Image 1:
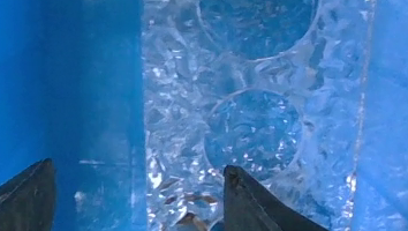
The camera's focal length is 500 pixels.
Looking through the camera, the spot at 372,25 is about 6.8 in away.
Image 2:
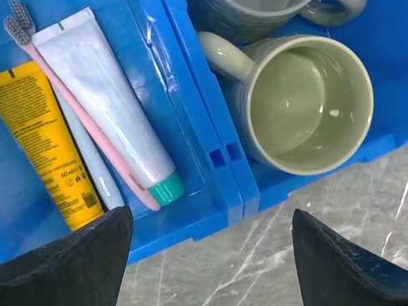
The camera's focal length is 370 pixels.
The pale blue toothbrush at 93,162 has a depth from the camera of 11.9 in.
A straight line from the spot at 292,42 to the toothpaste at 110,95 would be 5.5 in long.
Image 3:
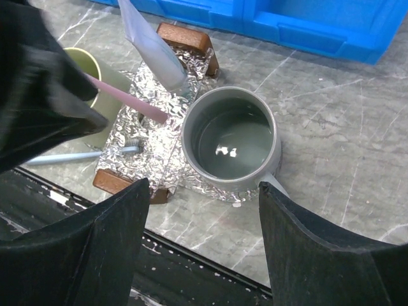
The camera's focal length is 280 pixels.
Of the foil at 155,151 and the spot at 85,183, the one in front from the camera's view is the foil at 155,151.
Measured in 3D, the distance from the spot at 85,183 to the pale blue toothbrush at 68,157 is 1.8 in.
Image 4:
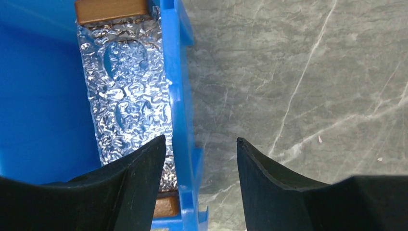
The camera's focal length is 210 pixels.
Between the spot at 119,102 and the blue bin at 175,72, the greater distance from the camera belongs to the spot at 119,102.
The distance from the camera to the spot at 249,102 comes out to 9.8 in.
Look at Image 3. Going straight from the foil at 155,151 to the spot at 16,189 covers 9.7 in.
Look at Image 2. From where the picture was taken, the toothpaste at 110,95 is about 11.1 in away.
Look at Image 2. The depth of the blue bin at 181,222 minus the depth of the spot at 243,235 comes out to -2.3 in.
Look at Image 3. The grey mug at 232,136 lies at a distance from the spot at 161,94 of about 3.9 in.
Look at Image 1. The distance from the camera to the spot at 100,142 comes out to 9.6 in.
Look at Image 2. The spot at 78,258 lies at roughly 3.8 in from the camera.
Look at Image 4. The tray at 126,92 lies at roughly 7.4 in from the camera.
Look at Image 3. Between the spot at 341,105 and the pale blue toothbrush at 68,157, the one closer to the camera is the spot at 341,105.
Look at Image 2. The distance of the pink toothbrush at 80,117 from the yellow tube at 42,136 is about 1.2 in.
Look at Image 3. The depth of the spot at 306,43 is 12.1 in.
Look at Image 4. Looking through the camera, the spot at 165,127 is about 7.6 in away.
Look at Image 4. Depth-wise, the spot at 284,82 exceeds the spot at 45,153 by 1.9 in.
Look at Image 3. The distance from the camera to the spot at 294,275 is 3.2 in.
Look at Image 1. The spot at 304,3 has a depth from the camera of 6.5 in.
